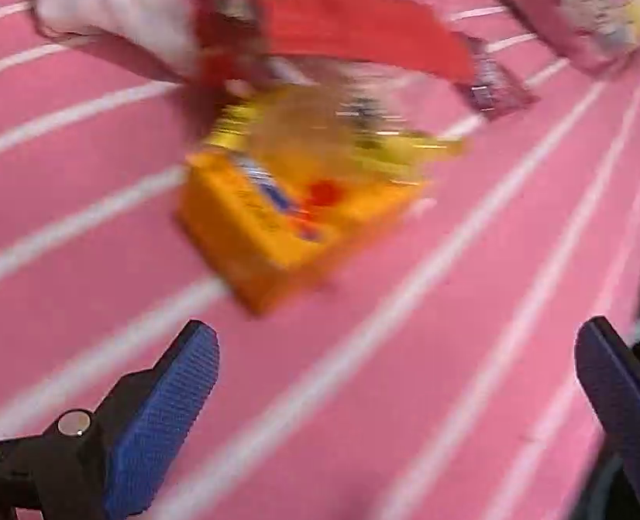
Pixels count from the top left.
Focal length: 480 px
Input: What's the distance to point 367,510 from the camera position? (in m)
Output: 0.19 m
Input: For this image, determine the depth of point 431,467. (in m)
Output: 0.21 m
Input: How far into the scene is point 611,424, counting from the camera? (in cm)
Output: 8 cm
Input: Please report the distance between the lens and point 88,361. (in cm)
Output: 18 cm
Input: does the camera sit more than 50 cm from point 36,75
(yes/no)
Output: no
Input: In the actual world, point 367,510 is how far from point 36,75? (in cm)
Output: 30 cm
